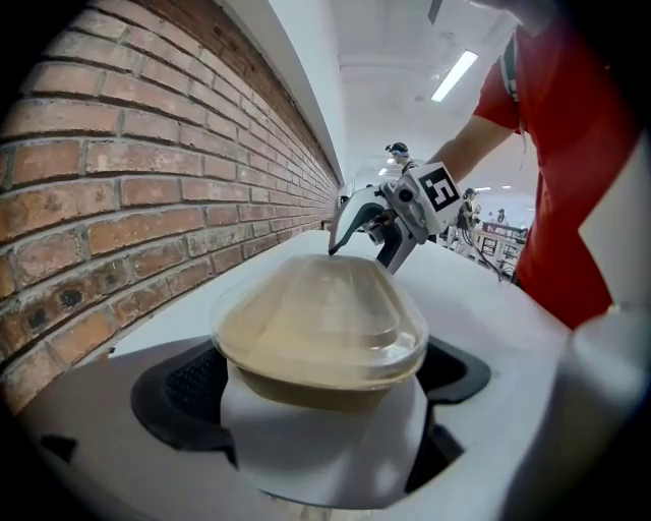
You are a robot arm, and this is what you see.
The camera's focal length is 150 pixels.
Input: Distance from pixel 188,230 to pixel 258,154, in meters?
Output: About 0.382 m.
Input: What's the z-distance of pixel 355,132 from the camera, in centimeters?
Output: About 279.0 cm.
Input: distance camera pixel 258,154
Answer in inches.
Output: 18.2 in or so.
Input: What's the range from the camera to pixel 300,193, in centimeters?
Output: Pixel 300,193 sits about 94.0 cm away.
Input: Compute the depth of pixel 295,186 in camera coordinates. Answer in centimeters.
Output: Its depth is about 84.1 cm.
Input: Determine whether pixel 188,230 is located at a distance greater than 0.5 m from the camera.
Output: no
